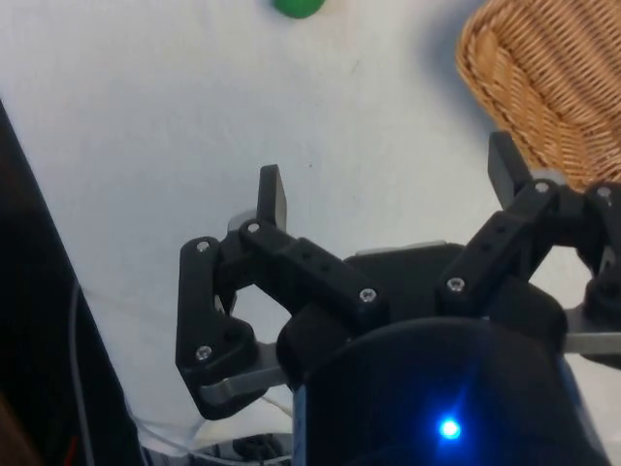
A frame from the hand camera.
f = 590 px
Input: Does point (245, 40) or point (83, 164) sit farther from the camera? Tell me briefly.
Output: That would be point (83, 164).
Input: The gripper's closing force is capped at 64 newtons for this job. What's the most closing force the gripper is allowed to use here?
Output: The closing force is capped at 64 newtons.
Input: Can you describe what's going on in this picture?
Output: A black robotic gripper with its two fingers spread apart hangs over a pale, whitish surface. Part of a tan woven item shows at the upper right, and a bit of something green peeks in at the top. There is a dark area along the left side and some thin cables near the bottom left.
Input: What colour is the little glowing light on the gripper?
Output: Bright blue.
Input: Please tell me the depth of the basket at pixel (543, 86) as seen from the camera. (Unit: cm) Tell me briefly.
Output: Looks like 46.1 cm.
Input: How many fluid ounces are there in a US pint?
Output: There are 16 US fluid ounces in a US pint.
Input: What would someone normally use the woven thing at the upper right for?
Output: It looks like a basket, which is normally used for holding or carrying things.
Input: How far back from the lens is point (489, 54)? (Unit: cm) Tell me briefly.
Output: 42.6 cm, roughly.
